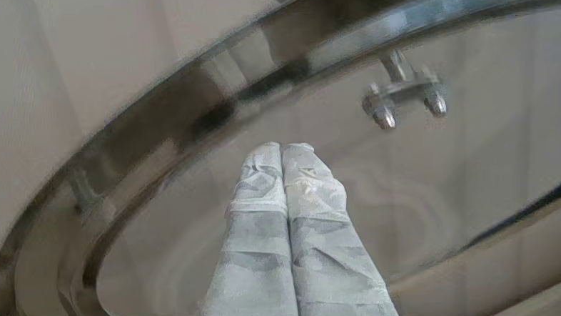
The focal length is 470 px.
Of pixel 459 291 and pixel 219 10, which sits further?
pixel 459 291

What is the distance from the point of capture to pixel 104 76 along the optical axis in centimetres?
27.4

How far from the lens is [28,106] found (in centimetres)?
26.3

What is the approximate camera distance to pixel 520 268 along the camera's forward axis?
0.467 meters

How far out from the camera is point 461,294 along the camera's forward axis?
0.450 meters

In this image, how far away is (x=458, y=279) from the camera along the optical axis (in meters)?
0.444

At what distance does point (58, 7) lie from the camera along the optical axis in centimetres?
25.3

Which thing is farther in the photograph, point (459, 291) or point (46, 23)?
point (459, 291)

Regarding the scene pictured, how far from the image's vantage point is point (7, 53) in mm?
250

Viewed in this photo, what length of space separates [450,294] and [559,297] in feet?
0.352

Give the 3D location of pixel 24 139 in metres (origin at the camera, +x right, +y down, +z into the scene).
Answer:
(-0.153, -0.011, 0.268)

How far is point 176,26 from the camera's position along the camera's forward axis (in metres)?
0.282

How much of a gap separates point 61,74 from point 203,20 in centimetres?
9.1

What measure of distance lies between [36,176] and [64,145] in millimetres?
27

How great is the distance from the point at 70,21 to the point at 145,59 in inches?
1.84

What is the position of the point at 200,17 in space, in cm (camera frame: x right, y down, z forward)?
(-4.9, -8.5, 28.5)

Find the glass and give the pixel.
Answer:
[499,167]
